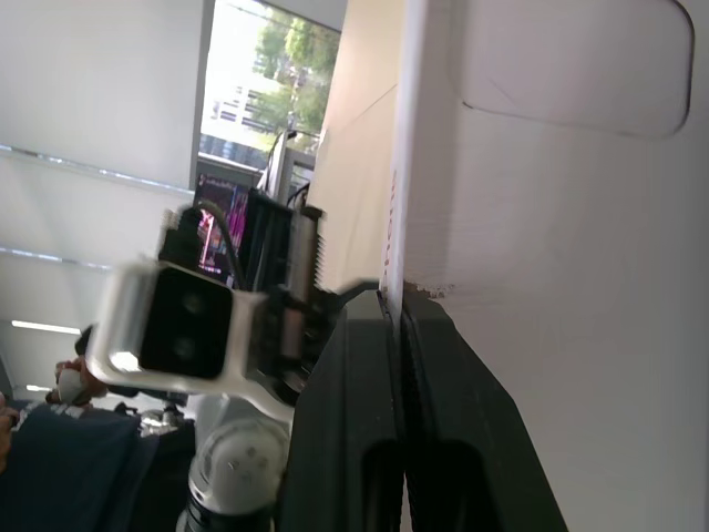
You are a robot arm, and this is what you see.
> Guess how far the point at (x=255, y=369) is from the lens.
approximately 7.0 inches
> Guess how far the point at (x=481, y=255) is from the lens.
approximately 4.5 inches
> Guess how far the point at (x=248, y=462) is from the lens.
approximately 10.0 inches
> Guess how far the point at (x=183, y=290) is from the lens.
approximately 6.4 inches
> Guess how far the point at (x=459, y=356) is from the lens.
approximately 2.7 inches
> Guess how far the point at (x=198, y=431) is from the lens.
approximately 10.4 inches
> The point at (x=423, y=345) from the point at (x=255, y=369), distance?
approximately 4.7 inches
